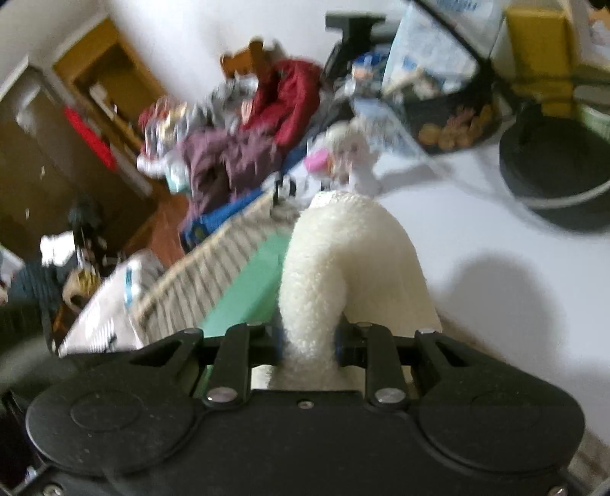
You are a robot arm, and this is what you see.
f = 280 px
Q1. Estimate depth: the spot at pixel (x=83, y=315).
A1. Estimated at 41.9 in.

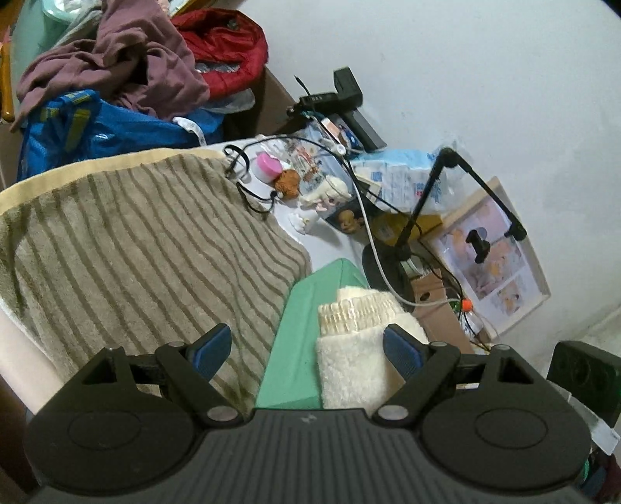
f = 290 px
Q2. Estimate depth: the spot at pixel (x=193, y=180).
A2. Estimated at 11.4 in.

